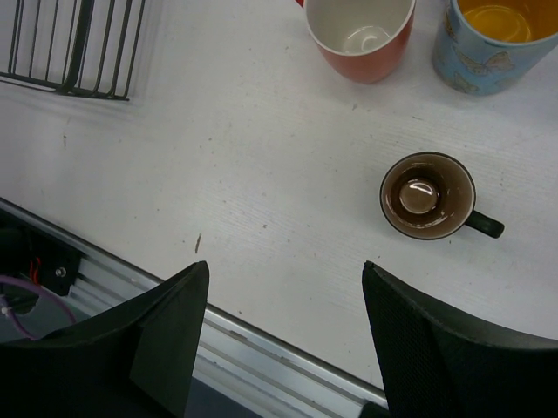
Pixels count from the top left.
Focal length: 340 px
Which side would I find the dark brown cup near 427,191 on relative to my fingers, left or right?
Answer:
Right
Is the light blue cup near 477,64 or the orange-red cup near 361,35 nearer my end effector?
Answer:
The light blue cup
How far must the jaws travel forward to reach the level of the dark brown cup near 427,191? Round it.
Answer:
0.15m
